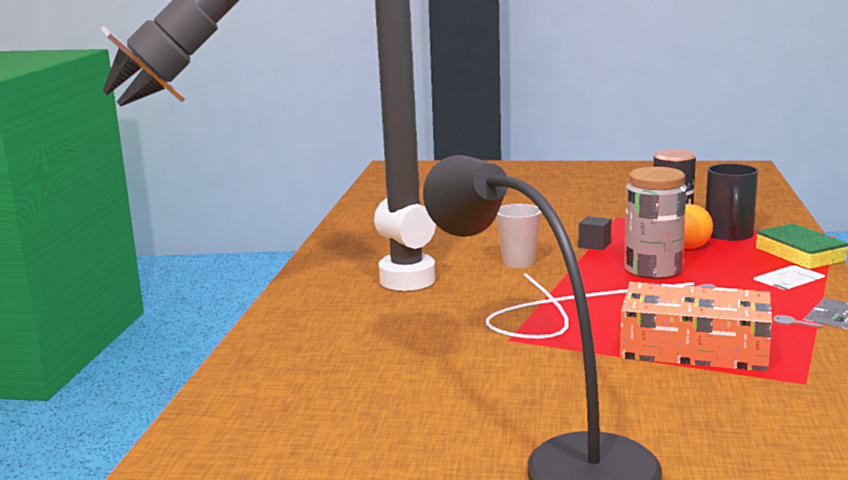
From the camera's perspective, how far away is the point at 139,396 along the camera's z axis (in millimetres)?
2762

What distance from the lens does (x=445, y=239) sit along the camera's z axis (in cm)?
161.2

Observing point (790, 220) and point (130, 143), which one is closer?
point (790, 220)

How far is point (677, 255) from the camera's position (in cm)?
139.6

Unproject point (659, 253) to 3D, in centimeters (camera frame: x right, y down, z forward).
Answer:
(32.9, 1.9, 138.5)

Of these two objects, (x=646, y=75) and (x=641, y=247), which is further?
(x=646, y=75)

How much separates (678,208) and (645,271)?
0.100m

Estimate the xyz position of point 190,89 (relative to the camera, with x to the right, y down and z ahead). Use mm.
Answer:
(-875, -564, 3721)

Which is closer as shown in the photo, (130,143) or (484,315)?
(484,315)

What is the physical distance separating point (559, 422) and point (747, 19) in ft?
9.786

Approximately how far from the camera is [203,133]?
377.4 centimetres

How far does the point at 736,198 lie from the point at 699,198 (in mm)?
285

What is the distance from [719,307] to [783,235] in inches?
15.64

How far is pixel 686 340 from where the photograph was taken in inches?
44.57

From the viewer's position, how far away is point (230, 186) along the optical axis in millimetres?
3839

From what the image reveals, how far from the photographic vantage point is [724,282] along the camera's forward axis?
1.383m

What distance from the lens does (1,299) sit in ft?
8.762
